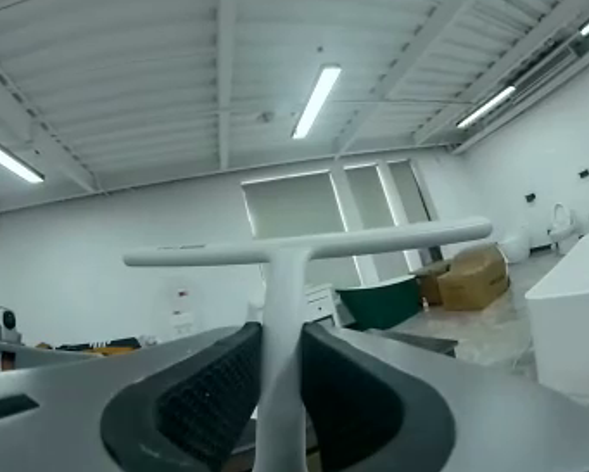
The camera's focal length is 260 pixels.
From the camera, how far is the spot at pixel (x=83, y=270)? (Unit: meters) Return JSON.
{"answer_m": 3.07}
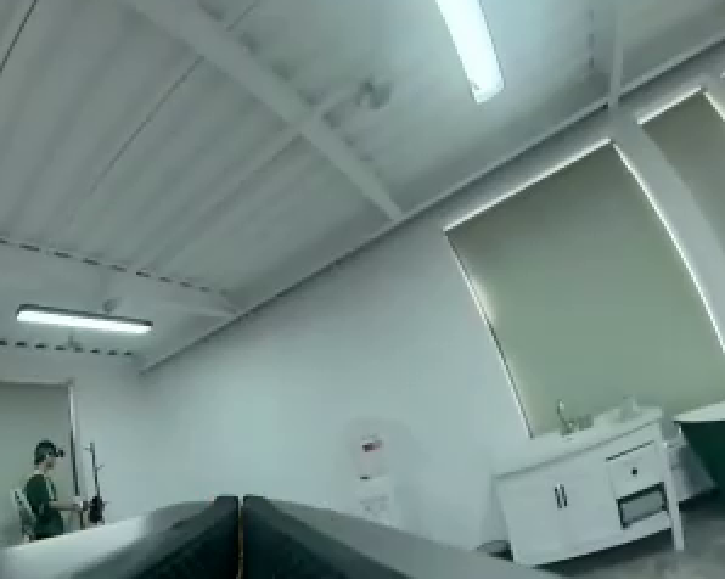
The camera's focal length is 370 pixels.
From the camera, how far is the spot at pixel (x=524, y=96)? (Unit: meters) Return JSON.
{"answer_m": 2.60}
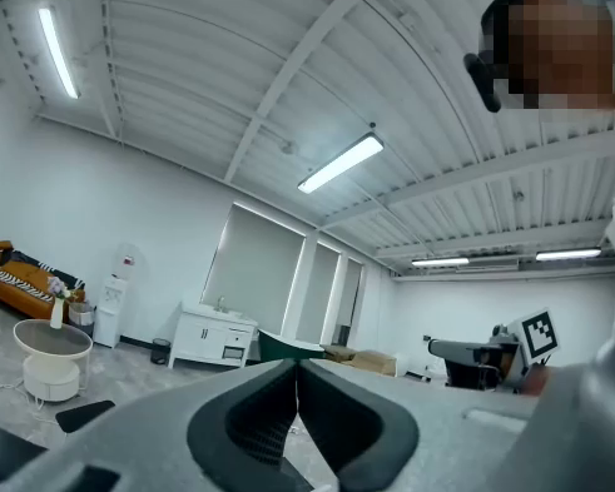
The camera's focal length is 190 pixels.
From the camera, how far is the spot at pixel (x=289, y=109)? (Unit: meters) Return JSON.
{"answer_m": 1.72}
